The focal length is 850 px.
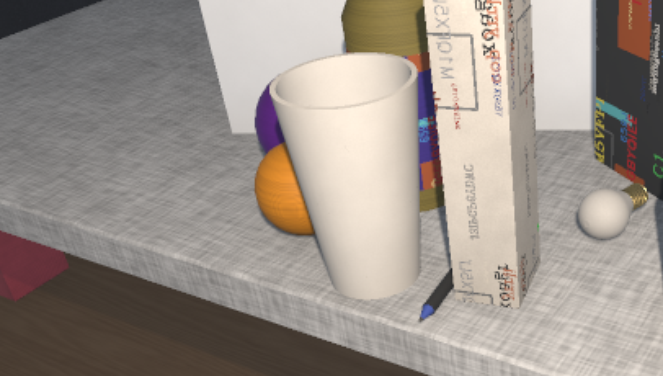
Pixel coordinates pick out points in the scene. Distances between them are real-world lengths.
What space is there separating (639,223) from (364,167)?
17.9 centimetres

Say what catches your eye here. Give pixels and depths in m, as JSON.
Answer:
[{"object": "box", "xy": [485, 110], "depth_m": 0.381}, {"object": "cup", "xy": [356, 165], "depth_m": 0.411}, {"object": "bulb", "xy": [609, 210], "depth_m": 0.452}]

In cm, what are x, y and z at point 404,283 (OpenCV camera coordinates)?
(3.9, 5.1, 45.7)

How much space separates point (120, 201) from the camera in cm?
60.6

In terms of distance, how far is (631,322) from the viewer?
402 mm

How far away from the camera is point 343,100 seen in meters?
0.464

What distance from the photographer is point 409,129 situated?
1.368 ft

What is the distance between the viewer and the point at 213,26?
640mm

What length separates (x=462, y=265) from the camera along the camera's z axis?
16.91 inches

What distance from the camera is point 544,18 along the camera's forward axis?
56.6 centimetres

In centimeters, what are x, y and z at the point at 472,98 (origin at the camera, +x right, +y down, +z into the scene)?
(6.3, -4.0, 38.1)

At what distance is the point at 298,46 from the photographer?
628mm
